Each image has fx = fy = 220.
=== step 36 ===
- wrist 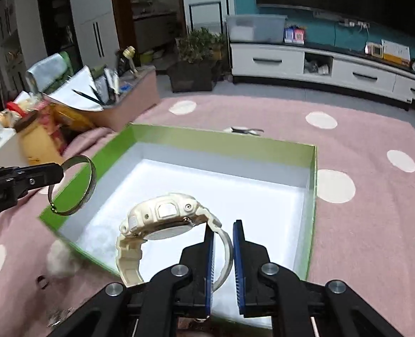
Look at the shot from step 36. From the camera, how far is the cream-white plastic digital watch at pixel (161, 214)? 10.4 centimeters
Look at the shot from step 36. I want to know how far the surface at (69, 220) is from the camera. 24.1 centimeters
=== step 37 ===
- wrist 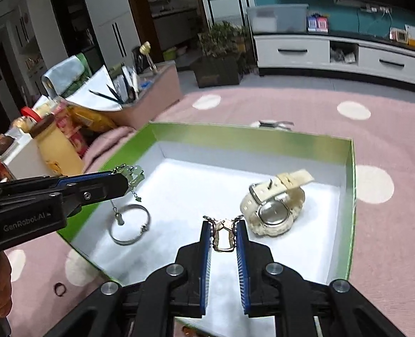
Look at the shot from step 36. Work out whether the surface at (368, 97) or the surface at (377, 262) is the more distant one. the surface at (368, 97)
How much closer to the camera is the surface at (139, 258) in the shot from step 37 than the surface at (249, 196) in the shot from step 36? 5.4 centimeters
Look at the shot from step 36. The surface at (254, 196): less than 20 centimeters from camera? no
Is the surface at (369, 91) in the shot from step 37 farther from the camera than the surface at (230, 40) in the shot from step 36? no
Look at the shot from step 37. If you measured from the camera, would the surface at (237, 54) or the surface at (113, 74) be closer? the surface at (113, 74)
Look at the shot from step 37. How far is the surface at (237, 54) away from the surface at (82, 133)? 157.6 centimeters
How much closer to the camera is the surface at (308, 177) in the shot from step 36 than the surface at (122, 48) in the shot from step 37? 214.2 centimeters
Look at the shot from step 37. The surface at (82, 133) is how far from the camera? 47.5 centimeters
